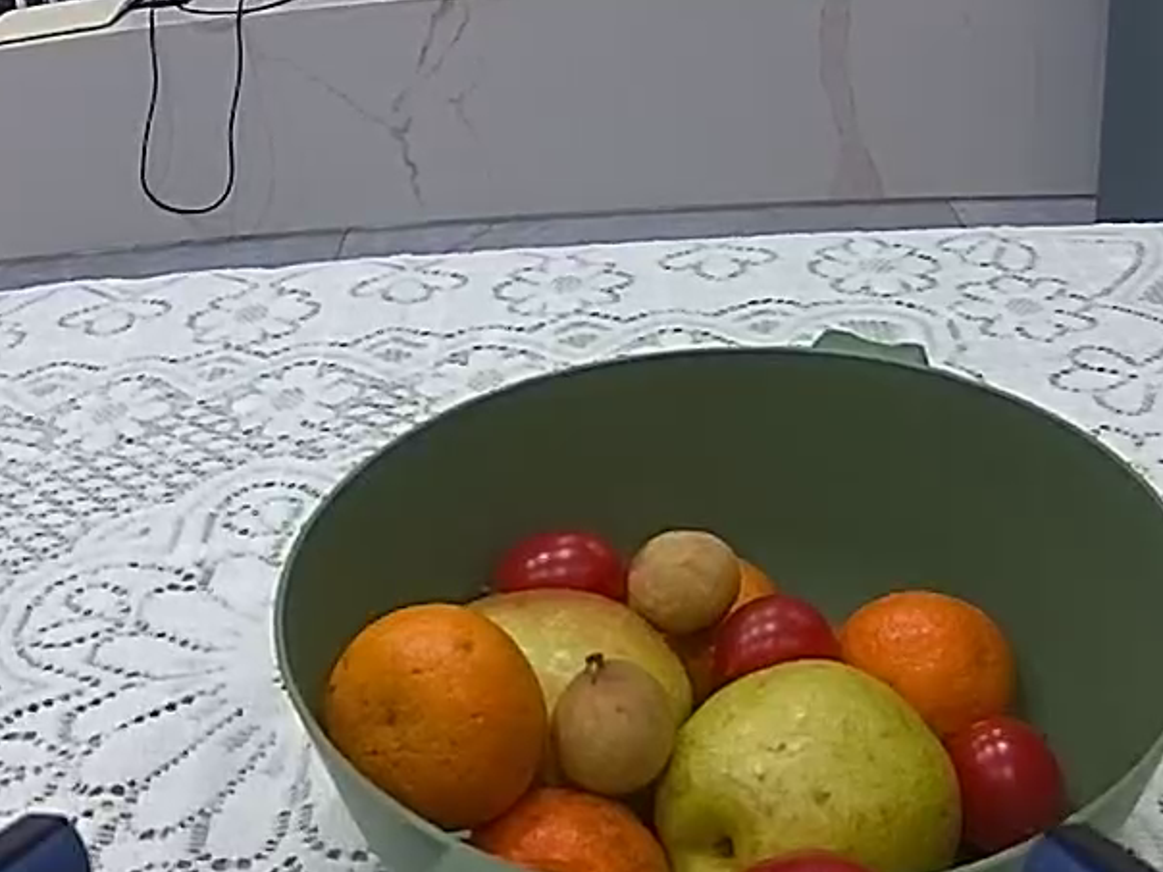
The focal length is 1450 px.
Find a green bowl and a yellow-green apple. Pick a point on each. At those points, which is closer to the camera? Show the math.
Green bowl: pixel (1133, 582), depth ≈ 31.2 cm
Yellow-green apple: pixel (815, 765), depth ≈ 28.1 cm
Depths: 28.1 < 31.2
Closer: yellow-green apple
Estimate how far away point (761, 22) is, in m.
1.749
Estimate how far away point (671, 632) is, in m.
0.342
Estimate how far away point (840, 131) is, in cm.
182.0
